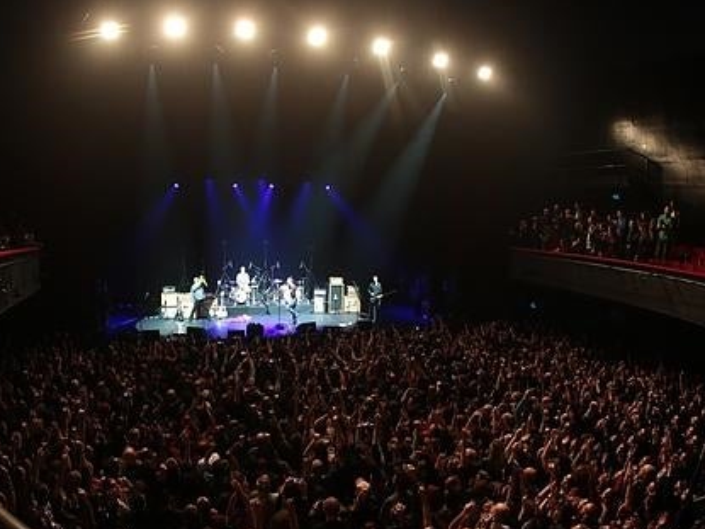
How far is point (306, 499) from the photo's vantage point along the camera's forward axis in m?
5.37

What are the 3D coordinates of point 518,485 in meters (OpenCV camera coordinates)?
(1.38, 1.83, 5.64)

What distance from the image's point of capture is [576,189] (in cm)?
2014

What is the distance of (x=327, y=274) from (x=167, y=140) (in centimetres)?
685

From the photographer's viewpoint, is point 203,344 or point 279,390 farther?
point 203,344

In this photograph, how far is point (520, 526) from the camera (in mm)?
5087

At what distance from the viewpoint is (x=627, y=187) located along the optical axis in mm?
18429

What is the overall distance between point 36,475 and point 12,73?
1357 cm

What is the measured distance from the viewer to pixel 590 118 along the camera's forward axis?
2004 centimetres

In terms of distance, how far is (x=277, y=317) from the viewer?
19.0 meters

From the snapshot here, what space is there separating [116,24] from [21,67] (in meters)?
2.61

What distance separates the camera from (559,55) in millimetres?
20422

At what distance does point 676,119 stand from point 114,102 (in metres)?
14.9

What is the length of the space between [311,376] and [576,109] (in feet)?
48.3

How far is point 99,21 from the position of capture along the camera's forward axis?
15.9 metres

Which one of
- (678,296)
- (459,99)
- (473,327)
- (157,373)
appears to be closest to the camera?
(157,373)

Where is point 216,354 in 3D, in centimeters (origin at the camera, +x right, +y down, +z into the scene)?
(-221, 147, 1095)

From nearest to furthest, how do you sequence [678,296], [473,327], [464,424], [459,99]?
[464,424] < [678,296] < [473,327] < [459,99]

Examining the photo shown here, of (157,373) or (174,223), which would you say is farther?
(174,223)

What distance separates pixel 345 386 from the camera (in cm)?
922

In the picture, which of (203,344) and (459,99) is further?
(459,99)

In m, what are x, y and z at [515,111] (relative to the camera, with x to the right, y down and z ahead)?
(5.05, -4.74, 21.07)

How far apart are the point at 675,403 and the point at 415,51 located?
12410 mm
